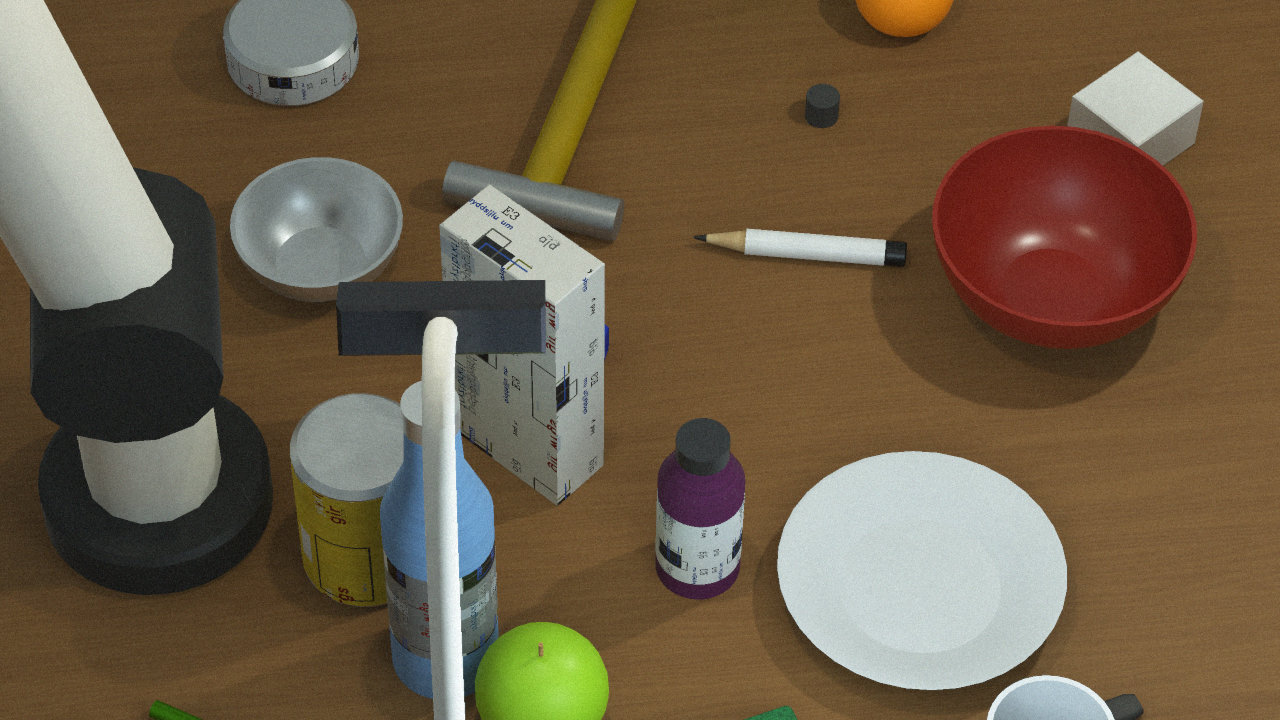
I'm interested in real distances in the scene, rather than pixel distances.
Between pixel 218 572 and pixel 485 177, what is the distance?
0.32 m

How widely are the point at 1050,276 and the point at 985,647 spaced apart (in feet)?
0.92

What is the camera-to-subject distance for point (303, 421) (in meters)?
1.81

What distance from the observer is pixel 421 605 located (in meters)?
1.76

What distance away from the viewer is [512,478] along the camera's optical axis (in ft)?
6.31

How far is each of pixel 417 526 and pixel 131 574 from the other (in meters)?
0.22

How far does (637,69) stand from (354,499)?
1.515ft

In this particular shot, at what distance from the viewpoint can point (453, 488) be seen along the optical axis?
1373 millimetres

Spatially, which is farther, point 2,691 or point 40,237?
point 2,691

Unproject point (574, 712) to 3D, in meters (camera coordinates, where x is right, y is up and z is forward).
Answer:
(-0.035, -0.189, 1.763)

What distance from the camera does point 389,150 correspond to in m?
2.08

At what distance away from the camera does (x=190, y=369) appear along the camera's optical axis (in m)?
1.73

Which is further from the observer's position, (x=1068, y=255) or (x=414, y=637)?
(x=1068, y=255)

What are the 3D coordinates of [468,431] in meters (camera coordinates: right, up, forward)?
(-0.101, -0.042, 1.931)

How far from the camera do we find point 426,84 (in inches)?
83.34

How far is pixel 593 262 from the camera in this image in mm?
1784
